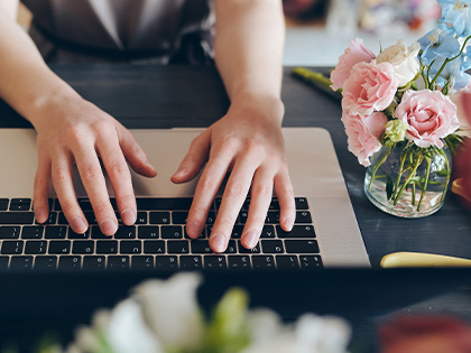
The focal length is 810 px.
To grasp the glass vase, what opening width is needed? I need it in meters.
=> 0.076 m
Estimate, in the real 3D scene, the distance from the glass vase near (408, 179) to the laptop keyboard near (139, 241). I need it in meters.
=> 0.230 m
